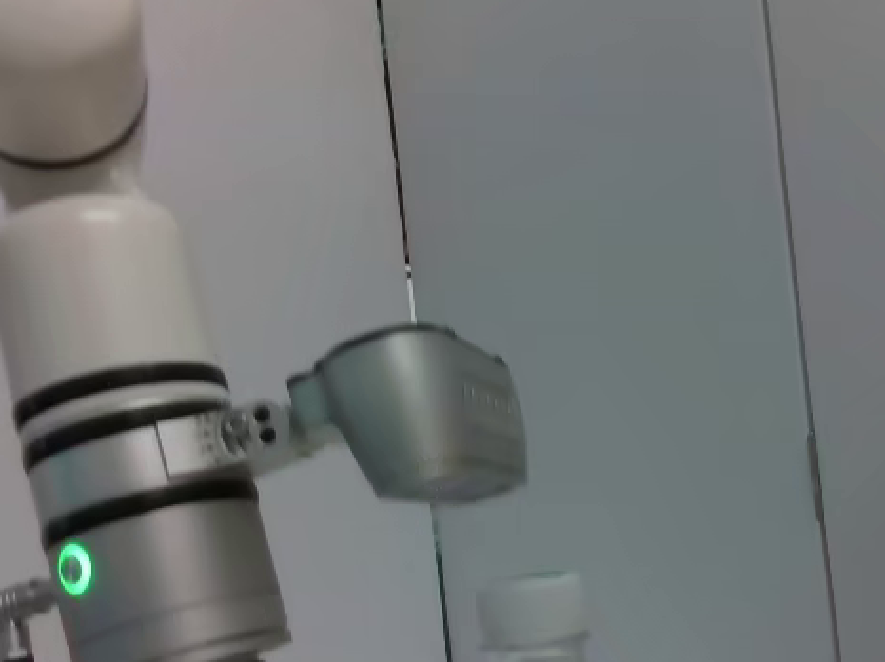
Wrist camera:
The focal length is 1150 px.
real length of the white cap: 3.0 cm
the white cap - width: 2.0 cm
